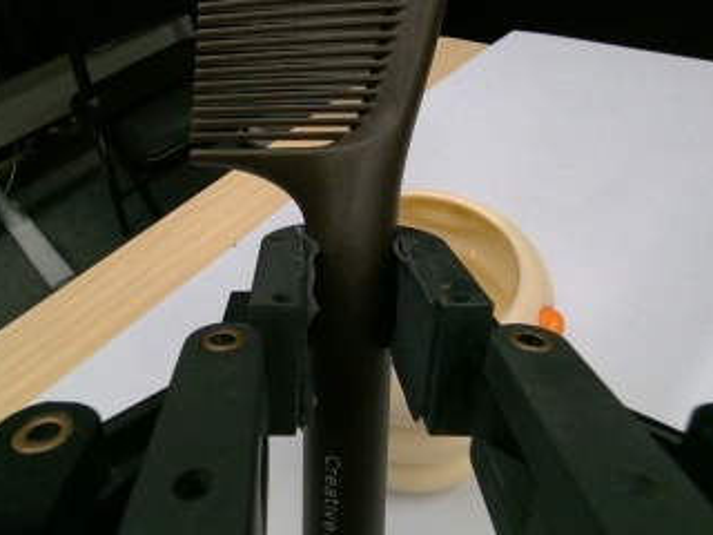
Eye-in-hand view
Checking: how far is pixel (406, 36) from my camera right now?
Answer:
97 mm
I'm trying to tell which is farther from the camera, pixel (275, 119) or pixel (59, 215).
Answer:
Pixel (59, 215)
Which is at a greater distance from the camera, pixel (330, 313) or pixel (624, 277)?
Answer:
Pixel (624, 277)
